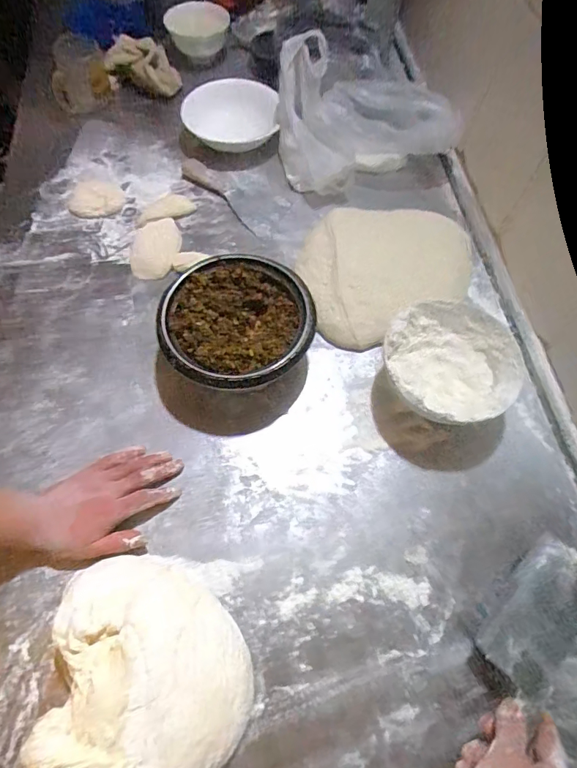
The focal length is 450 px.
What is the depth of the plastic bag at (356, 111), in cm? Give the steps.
Edges: (277, 118), (459, 119)
Real size ≈ 30.3 cm
Size in pixels = sqrt((459 - 277)^2 + (119 - 118)^2) = 182 px
Distance = focal length * real size / size in pixels = 450 * 30.3 / 182 = 74.9 cm
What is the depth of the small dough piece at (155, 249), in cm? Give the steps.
Edges: (155, 221), (155, 280)
Real size ≈ 9.5 cm
Size in pixels = 280 - 221 = 59 px
Distance = focal length * real size / size in pixels = 450 * 9.5 / 59 = 72.5 cm
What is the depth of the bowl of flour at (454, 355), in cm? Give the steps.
Edges: (383, 362), (523, 362)
Real size ≈ 18.1 cm
Size in pixels = 523 - 383 = 140 px
Distance = focal length * real size / size in pixels = 450 * 18.1 / 140 = 58.2 cm
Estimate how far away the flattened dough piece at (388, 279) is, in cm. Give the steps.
Edges: (295, 269), (471, 269)
Real size ≈ 27.2 cm
Size in pixels = 471 - 295 = 176 px
Distance = focal length * real size / size in pixels = 450 * 27.2 / 176 = 69.5 cm
